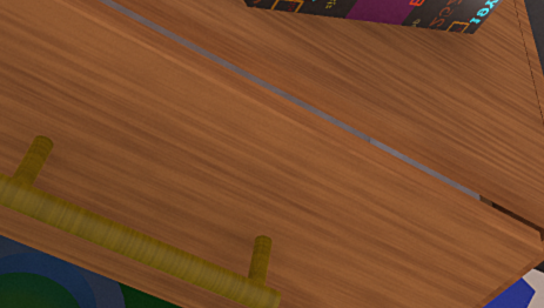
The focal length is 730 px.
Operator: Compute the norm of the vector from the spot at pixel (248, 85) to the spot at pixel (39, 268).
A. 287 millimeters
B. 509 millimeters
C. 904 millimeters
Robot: A
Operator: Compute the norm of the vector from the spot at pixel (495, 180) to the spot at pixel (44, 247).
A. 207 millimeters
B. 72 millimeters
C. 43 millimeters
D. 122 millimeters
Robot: A
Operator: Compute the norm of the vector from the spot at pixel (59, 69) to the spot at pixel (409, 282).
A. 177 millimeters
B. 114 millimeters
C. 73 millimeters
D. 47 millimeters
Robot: A
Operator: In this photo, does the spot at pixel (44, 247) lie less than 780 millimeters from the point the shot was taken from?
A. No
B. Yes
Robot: B
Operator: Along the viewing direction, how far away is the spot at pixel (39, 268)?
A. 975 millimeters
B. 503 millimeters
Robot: B
